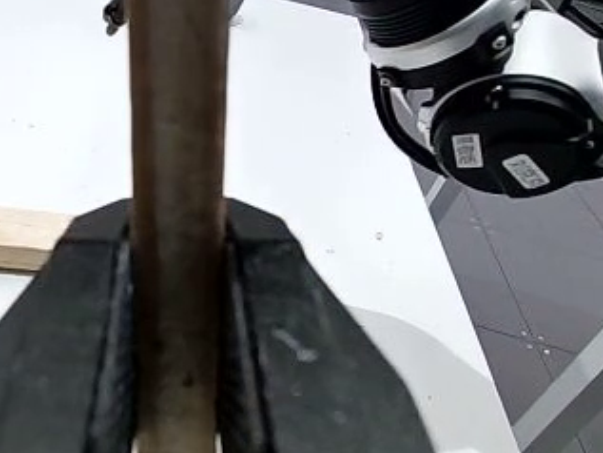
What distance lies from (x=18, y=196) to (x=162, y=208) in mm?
353

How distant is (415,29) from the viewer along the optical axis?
27.7 cm

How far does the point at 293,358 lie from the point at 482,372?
0.362 meters

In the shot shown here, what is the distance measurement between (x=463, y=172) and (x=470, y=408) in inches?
5.70

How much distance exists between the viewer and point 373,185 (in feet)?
1.803

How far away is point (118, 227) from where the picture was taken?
0.257 feet

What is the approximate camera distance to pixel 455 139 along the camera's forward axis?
0.303m

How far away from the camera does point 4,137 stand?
419 mm

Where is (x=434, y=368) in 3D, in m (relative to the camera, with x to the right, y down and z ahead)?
(0.079, 0.087, 0.386)

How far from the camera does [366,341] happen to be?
0.067 metres

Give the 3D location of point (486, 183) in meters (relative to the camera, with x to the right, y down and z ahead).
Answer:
(0.091, -0.023, 0.320)

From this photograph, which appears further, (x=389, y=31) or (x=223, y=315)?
(x=389, y=31)

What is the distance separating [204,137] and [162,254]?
0.052ft

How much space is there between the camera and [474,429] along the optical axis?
359 millimetres

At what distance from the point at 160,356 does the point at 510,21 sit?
26.5cm

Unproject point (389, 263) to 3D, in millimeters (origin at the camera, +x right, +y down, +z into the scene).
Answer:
(63, 27, 458)

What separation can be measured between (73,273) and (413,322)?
0.364m

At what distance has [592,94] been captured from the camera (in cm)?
29.4

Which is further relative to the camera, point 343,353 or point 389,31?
point 389,31

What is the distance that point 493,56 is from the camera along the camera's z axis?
290mm
